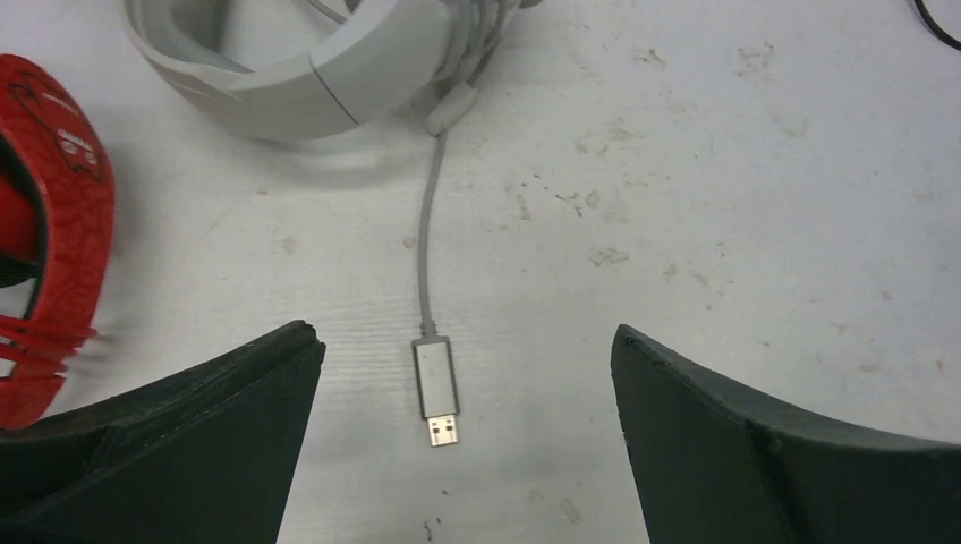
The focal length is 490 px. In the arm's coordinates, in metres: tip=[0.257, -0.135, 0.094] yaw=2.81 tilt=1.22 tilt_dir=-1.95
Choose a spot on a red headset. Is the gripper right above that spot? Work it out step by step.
Red headset: pixel (54, 167)
Going straight down, the gripper lands at: (443, 371)
Gap right in the picture ~ -0.145 m
Gap up in the picture ~ 0.059 m
Picture right, in the arm's axes = (cos(yaw), sin(yaw)) = (cos(2.81), sin(2.81)) = (-0.946, 0.326)
Picture up, in the arm's axes = (-sin(yaw), cos(yaw)) = (-0.326, -0.946)
Move = gap right * picture right + gap up * picture up = -0.145 * (-0.946, 0.326) + 0.059 * (-0.326, -0.946) = (0.118, -0.103) m
Target = tip + move = (0.257, -0.135) + (0.118, -0.103) = (0.375, -0.238) m
Length of the move = sqrt(0.118**2 + (-0.103)**2) = 0.157 m
Lined up (within 0.02 m)? 0.157 >= 0.02, so no
